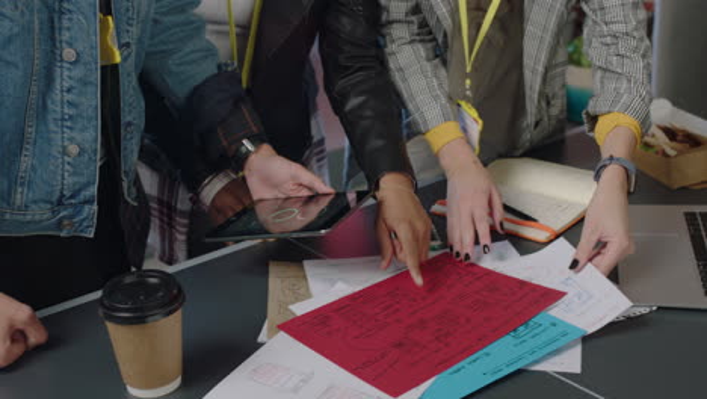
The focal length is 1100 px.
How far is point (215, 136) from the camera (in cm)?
159.0
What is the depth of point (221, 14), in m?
1.841
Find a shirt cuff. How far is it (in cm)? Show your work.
Pixel: (614, 123)
Edges: (594, 129), (639, 124)
Span in pixels = sqrt((639 - 594)**2 + (129 - 124)**2) = 45 px
Actual span ~ 6.7 cm
Distance = focal length * actual span / span in pixels = 1100 * 6.7 / 45 = 163.8 cm
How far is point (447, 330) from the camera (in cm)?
130.2
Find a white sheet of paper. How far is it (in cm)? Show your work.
Pixel: (579, 287)
Edges: (524, 256), (618, 315)
Span in pixels = sqrt((618 - 524)**2 + (315 - 256)**2) = 111 px
Actual span ~ 13.8 cm
Distance = focal length * actual span / span in pixels = 1100 * 13.8 / 111 = 136.8 cm
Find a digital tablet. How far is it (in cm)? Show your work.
Pixel: (289, 216)
Edges: (206, 235), (369, 197)
Span in pixels = sqrt((369 - 206)**2 + (235 - 197)**2) = 167 px
Actual span ~ 21.5 cm
Distance = focal length * actual span / span in pixels = 1100 * 21.5 / 167 = 141.6 cm
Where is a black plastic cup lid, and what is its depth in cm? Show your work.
Pixel: (141, 298)
Edges: (100, 304), (182, 290)
Span in pixels = sqrt((182 - 100)**2 + (304 - 290)**2) = 83 px
Actual span ~ 8.7 cm
Distance = focal length * actual span / span in pixels = 1100 * 8.7 / 83 = 115.3 cm
